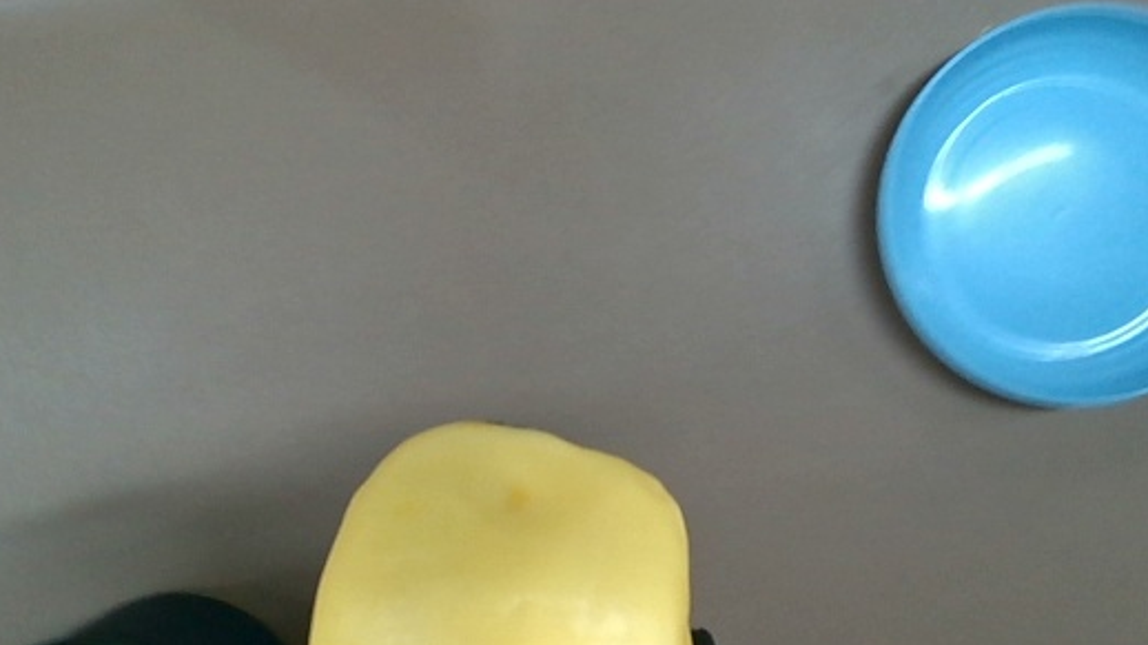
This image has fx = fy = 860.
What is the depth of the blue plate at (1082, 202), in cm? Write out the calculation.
Physical span ≈ 19.9 cm
Opposite edges: (1083, 5), (1083, 406)
Span in pixels = 406 - 5 = 401 px
Depth = focal length · physical span / span in pixels = 860 · 19.9 / 401 = 42.7 cm
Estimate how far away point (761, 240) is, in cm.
45.5
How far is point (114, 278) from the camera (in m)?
0.48
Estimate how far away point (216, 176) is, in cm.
47.0
